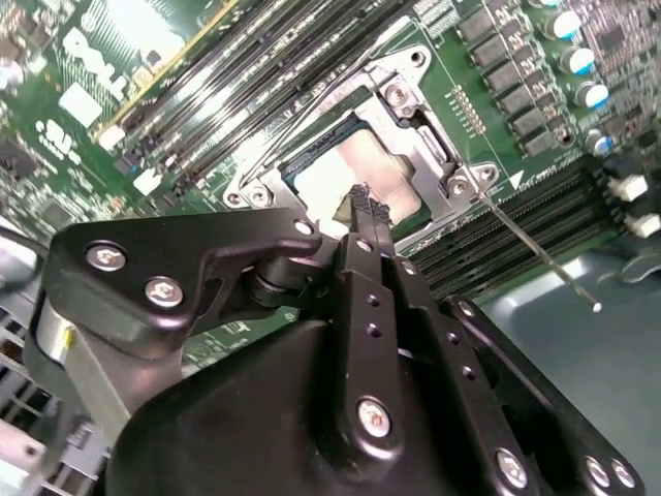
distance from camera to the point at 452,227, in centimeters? Approximately 18.6 cm
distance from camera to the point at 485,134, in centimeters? Approximately 16.3 cm
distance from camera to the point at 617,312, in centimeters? Approximately 16.6 cm
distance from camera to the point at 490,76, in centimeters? Approximately 14.5 cm
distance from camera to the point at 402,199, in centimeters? Approximately 17.1 cm
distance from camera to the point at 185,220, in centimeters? Approximately 9.1 cm
